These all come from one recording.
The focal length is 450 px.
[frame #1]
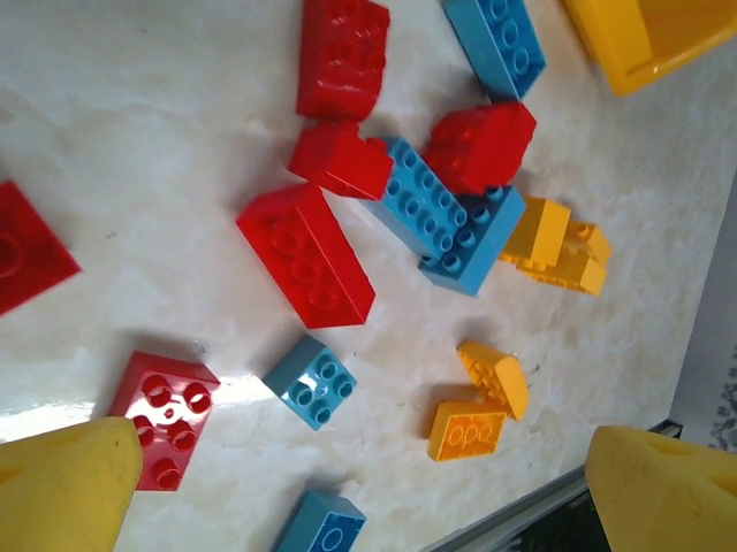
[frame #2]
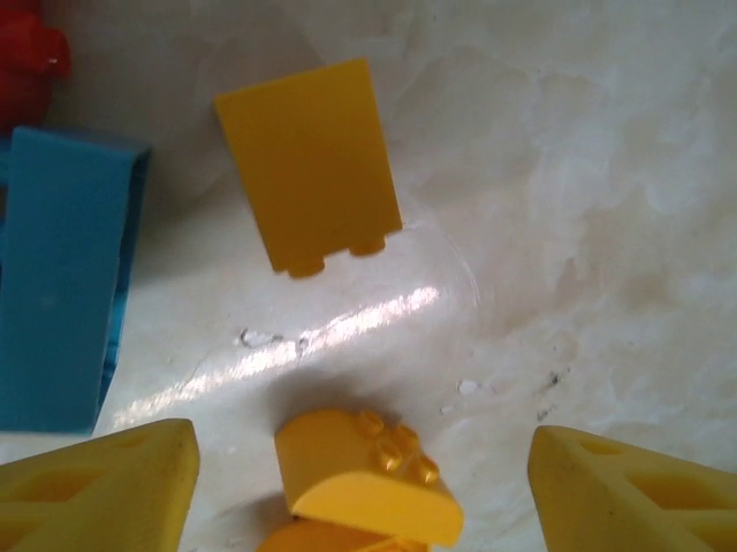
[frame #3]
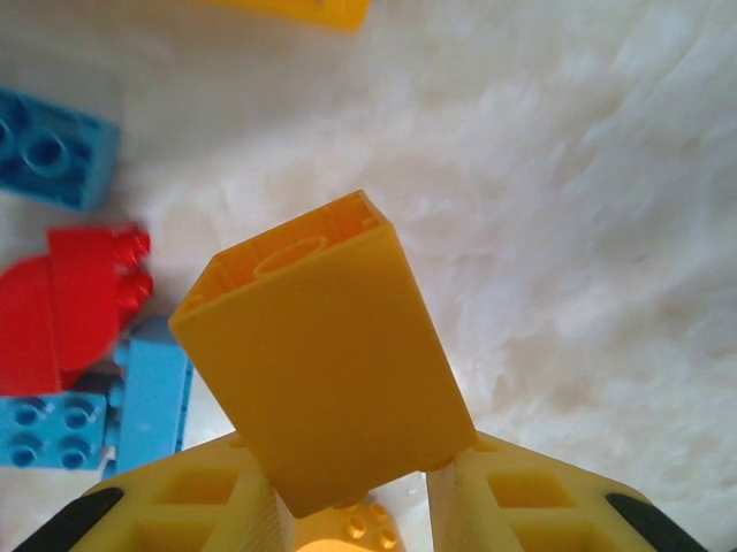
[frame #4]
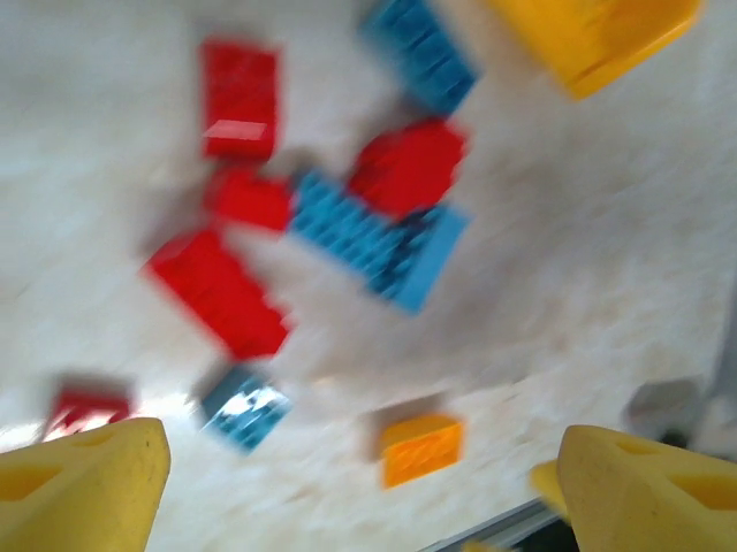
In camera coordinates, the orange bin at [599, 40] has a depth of 10.2 inches.
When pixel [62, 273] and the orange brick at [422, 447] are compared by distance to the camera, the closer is pixel [62, 273].
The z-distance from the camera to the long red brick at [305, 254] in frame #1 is 7.3 inches.
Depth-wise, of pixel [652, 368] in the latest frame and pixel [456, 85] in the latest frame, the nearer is pixel [456, 85] in the latest frame.
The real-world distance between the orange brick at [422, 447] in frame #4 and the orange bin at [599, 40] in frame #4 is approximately 10.6 inches.
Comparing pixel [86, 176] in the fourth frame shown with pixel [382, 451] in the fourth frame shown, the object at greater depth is pixel [382, 451] in the fourth frame shown.
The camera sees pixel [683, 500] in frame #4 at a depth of 2.5 inches.
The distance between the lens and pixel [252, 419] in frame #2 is 5.8 inches.
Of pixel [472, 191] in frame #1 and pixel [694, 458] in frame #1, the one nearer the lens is pixel [694, 458] in frame #1.
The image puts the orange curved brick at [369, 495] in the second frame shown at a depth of 5.2 inches.
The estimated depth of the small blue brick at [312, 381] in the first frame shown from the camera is 8.3 inches.
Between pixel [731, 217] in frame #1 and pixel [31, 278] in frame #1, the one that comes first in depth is pixel [31, 278] in frame #1.
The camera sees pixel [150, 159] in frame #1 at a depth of 6.5 inches.
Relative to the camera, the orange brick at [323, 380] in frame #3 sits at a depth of 2.5 inches.
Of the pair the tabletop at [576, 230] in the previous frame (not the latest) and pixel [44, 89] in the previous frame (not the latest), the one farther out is the tabletop at [576, 230] in the previous frame (not the latest).
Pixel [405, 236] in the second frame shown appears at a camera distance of 5.6 inches.
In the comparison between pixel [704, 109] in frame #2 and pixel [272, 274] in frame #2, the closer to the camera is pixel [272, 274] in frame #2.
